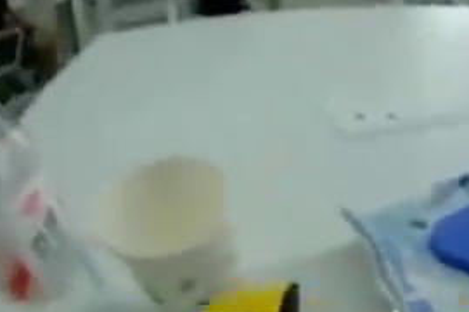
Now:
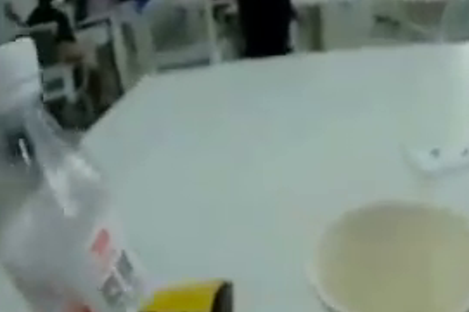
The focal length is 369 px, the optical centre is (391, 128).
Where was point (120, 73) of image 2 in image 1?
[77, 30]
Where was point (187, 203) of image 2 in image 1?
[125, 163]
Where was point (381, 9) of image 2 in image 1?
out of view
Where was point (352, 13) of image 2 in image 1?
out of view
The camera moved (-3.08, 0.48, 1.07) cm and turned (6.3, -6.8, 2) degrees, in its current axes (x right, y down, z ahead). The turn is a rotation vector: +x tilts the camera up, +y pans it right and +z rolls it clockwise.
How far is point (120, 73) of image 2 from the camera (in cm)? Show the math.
Match in image 1: (77, 30)
Lens distortion: too large to triangulate
Depth ≈ 261.0 cm
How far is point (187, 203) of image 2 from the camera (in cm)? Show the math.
Match in image 1: (125, 163)
Lens distortion: too large to triangulate
Depth ≈ 29.1 cm
